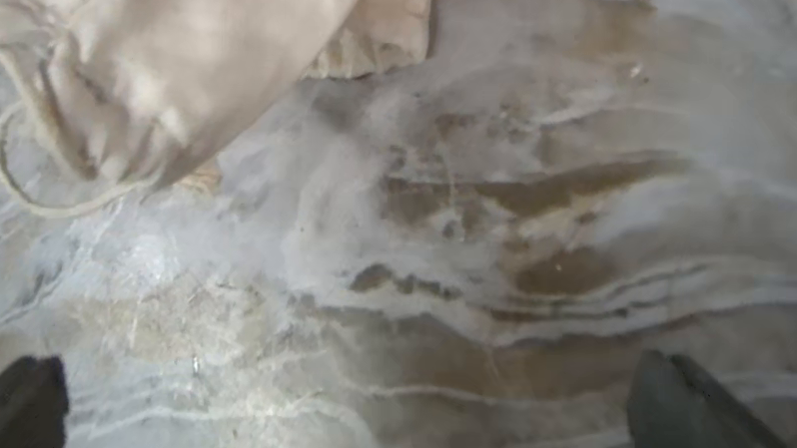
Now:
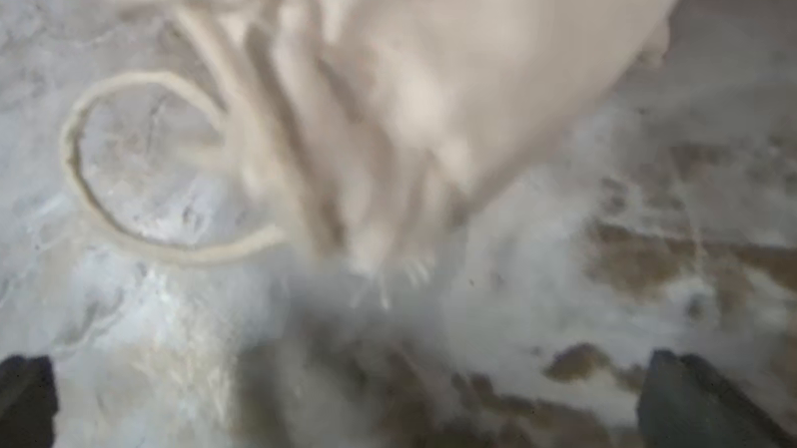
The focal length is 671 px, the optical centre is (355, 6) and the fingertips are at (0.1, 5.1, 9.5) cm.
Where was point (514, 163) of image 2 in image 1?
[222, 124]
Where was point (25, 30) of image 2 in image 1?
out of view
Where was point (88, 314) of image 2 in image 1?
[37, 282]
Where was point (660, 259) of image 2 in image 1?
[427, 199]
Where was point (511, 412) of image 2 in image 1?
[327, 318]
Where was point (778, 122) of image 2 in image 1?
[506, 93]
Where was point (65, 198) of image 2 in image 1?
[17, 198]
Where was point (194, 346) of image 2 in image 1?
[112, 297]
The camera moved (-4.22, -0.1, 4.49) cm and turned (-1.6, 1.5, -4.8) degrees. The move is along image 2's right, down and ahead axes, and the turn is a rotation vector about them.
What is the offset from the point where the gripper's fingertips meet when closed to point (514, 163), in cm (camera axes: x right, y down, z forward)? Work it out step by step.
In image 1: (222, 124)
Lens distortion: small
Without the rotation = (222, 124) rotated by (1.6, -1.5, 4.8) degrees = (196, 93)
Disparity in x = 196 - 514 = -318 px
Pixels from centre = 196 - 355 = -159 px
Depth = (focal length * move right - pixels from centre * move ahead) / disparity = (671 * (-4.22) - (-159) * 4.49) / (-318) = (-2831.62 - (-713.91)) / (-318) = -2117.71 / (-318) = 6.7 cm
Right of the camera = (x - centre x) * depth / focal length = (514 - 355) * 6.7 / 671 = 1.6 cm
Down from the camera = (y - centre y) * depth / focal length = (163 - 6) * 6.7 / 671 = 1.6 cm
Offset = (right, down, depth) - fingertips = (1.6, 1.6, 6.7) - (0.1, 5.1, 9.5) = (1.5, -3.5, -2.8) cm
Is that point where the fingertips would close? no
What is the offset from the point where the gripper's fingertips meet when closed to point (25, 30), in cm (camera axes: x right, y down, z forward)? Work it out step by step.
In image 1: out of view, so can't triangulate
Depth ~ 16.0 cm
Right of the camera = (x - centre x) * depth / focal length = (25 - 355) * 16.0 / 671 = -7.9 cm
Down from the camera = (y - centre y) * depth / focal length = (30 - 6) * 16.0 / 671 = 0.6 cm
Offset = (right, down, depth) - fingertips = (-7.9, 0.6, 16.0) - (0.1, 5.1, 9.5) = (-8.0, -4.5, 6.5) cm
Is that point where the fingertips would close? no
